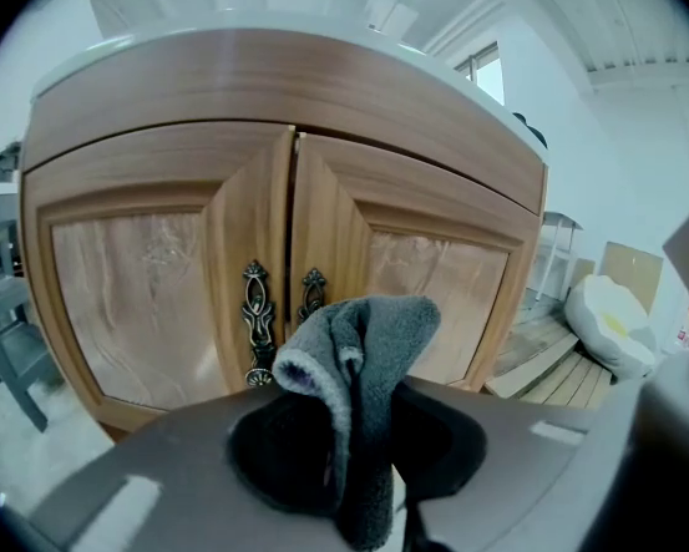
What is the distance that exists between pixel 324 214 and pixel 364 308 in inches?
2.30

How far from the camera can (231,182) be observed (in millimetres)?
90

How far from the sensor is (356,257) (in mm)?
123

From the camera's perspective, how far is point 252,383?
125 millimetres

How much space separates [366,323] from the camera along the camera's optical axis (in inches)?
3.60

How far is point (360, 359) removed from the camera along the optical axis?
0.255 feet

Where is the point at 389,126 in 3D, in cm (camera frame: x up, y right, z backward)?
(9.6, 2.8, -10.1)

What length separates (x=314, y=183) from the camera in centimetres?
10.1

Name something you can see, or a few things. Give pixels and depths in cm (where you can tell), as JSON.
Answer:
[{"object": "cloth", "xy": [376, 342], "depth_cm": 8.1}, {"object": "sink cabinet", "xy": [143, 279]}]

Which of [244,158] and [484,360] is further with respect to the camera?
[484,360]

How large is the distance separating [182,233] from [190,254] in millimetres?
14

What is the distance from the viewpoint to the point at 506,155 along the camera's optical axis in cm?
12.8

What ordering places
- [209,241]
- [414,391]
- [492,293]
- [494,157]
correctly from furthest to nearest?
[492,293], [494,157], [209,241], [414,391]

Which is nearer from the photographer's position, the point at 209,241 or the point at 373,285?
the point at 209,241

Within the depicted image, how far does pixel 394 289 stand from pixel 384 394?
84 millimetres

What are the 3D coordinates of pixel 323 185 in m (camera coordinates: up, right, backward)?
(0.053, -0.013, -0.103)

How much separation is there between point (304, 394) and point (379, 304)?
2.17 inches

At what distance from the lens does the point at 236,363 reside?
12.1 cm
